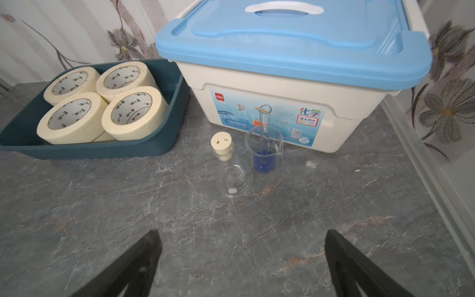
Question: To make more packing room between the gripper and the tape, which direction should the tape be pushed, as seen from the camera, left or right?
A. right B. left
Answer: B. left

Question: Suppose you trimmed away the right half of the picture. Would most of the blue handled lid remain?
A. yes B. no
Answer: B. no

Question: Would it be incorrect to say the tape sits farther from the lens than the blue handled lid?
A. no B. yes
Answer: A. no

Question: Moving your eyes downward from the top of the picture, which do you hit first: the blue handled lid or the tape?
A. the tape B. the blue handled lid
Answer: B. the blue handled lid

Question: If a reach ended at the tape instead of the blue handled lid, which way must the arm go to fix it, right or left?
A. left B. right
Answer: B. right

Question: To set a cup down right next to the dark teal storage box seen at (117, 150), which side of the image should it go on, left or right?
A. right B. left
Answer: B. left

